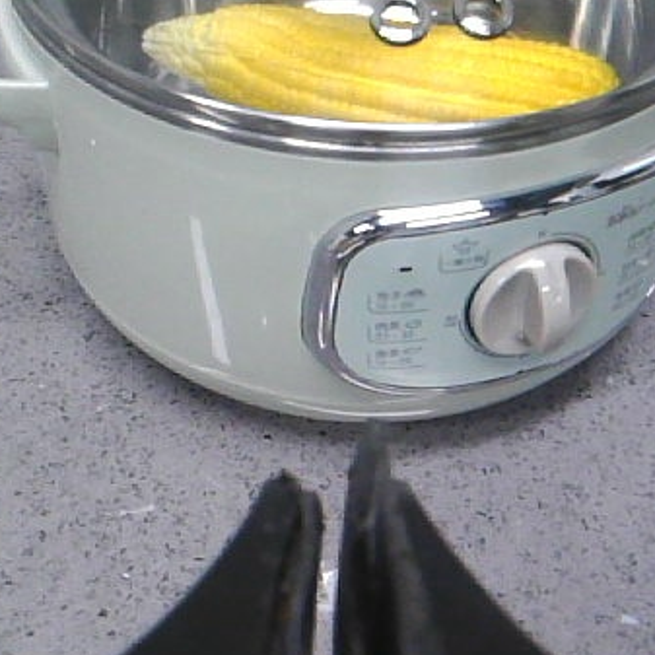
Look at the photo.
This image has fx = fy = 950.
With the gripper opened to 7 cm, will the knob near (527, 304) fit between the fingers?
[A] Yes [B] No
A
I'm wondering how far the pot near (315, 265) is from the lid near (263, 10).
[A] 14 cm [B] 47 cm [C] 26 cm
A
